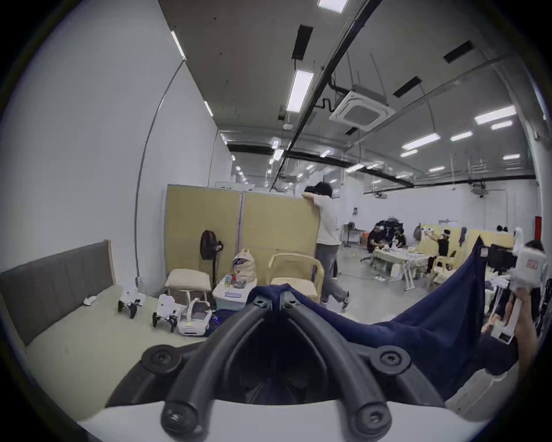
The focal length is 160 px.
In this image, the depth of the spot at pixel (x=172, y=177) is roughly 190 centimetres.
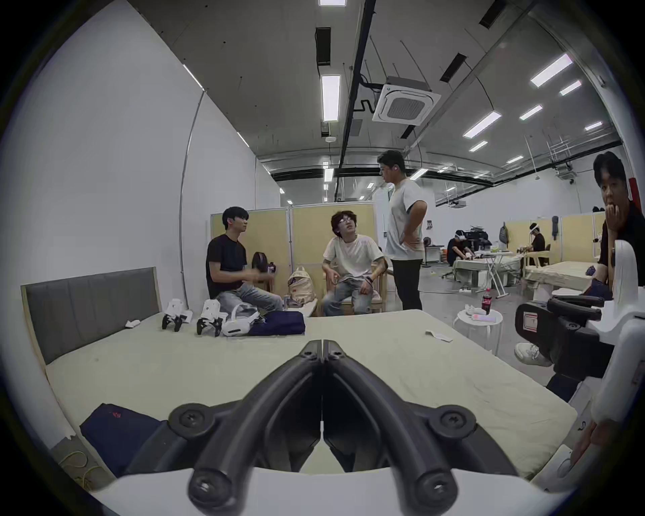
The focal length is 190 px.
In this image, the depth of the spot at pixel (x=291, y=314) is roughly 105 centimetres.
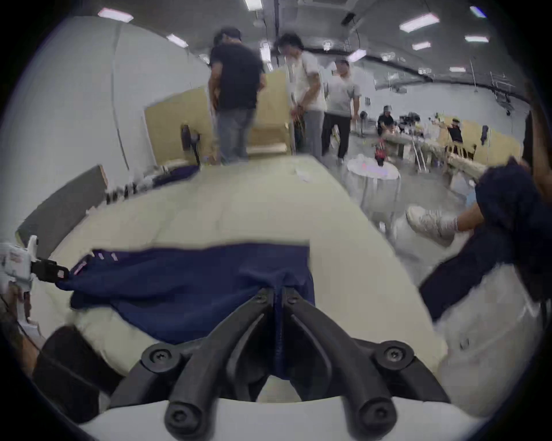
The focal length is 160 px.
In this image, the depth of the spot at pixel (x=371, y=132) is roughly 572 centimetres.
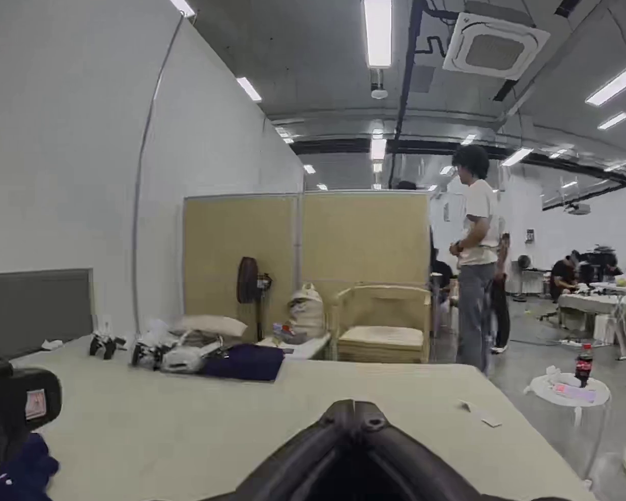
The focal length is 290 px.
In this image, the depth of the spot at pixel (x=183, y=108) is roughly 230 centimetres.
